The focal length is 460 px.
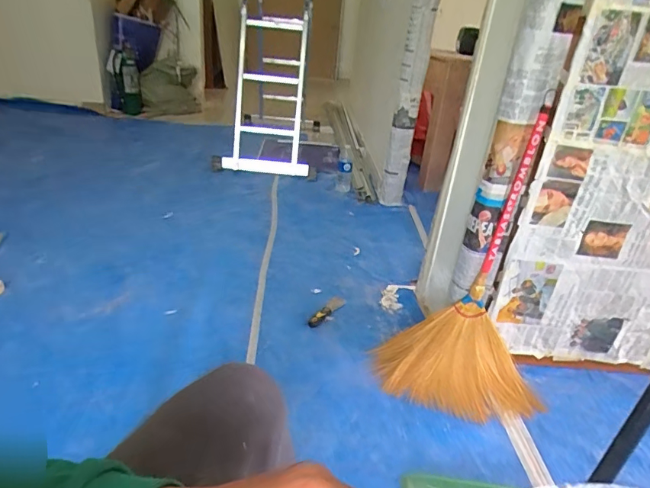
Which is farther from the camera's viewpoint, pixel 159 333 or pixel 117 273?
pixel 117 273

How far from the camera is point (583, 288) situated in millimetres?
1238

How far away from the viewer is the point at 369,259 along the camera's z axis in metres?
1.84

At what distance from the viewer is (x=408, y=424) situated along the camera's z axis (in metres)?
1.12

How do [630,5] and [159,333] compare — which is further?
[159,333]

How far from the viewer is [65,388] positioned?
1181 mm

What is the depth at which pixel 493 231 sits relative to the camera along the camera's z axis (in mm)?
1179

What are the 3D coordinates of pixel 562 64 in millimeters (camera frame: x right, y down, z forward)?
(508, -384, 974)

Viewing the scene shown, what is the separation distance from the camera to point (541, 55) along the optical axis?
968mm

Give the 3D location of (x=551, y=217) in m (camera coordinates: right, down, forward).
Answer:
(0.562, -0.065, 1.129)

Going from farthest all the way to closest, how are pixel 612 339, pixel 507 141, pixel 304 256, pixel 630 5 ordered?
pixel 304 256 → pixel 612 339 → pixel 507 141 → pixel 630 5

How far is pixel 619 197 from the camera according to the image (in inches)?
43.11

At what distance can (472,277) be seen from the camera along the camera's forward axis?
4.125 feet

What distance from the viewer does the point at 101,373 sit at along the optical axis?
1.22 metres

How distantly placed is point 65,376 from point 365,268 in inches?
41.71

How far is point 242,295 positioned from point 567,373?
3.387ft

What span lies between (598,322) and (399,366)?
579 mm

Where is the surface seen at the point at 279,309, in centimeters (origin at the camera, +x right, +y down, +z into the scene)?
(-14.9, 21.7, 149.8)

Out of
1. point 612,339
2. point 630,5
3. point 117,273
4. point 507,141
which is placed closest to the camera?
point 630,5

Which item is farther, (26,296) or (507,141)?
(26,296)

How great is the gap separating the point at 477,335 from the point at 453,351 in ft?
0.27

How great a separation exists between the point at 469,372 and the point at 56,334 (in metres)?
1.21

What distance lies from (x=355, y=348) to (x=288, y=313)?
0.26m
